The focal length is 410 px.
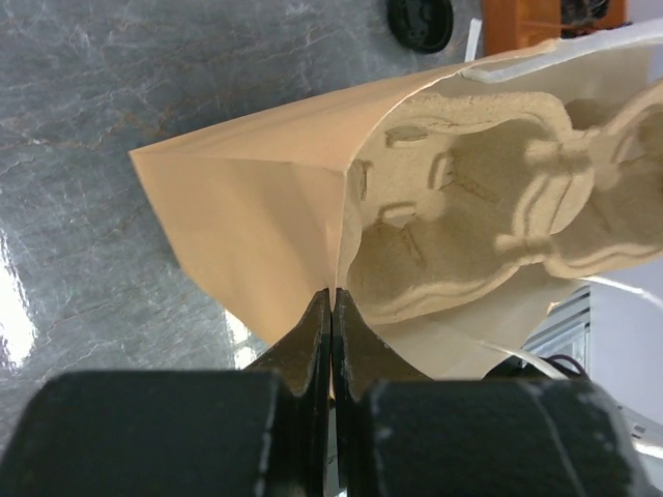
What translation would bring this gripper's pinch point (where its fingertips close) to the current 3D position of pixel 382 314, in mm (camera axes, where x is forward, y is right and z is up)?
(74, 26, -17)

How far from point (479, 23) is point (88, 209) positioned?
497 millimetres

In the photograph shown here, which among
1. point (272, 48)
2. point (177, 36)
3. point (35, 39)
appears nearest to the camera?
point (35, 39)

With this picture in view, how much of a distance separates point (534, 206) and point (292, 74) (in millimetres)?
280

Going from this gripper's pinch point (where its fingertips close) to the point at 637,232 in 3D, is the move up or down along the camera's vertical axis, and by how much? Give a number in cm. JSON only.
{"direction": "up", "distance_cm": 2.8}

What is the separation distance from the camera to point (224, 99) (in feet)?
1.206

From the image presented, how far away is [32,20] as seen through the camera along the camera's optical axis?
0.292 m

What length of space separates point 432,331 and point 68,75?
0.324 metres

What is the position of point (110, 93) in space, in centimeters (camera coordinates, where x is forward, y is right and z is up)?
(32.2, -18.2, 12.5)

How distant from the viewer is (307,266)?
155 mm

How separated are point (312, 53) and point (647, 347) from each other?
712 mm

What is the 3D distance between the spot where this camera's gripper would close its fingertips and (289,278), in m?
0.031

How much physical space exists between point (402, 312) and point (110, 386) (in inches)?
7.96

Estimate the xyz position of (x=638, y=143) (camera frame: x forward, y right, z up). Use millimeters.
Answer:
(211, 158, 56)

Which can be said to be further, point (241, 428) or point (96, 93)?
point (96, 93)

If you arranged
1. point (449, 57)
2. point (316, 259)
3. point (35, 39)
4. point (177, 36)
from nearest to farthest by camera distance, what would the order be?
point (316, 259), point (35, 39), point (177, 36), point (449, 57)

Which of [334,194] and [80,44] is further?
[80,44]

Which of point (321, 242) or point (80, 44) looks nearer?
point (321, 242)

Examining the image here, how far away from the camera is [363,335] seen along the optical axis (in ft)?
0.327

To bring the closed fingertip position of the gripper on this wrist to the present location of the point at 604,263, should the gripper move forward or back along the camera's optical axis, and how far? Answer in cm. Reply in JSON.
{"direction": "forward", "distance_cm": 6.2}

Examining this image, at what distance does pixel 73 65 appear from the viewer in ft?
1.008

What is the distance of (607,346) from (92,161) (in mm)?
842

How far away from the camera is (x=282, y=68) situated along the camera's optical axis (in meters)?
0.392

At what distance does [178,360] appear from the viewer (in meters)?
0.376

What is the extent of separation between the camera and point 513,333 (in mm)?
206

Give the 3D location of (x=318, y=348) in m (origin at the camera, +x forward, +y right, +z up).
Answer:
(0.093, -0.004, -0.022)

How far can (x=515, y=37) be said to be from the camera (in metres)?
0.487
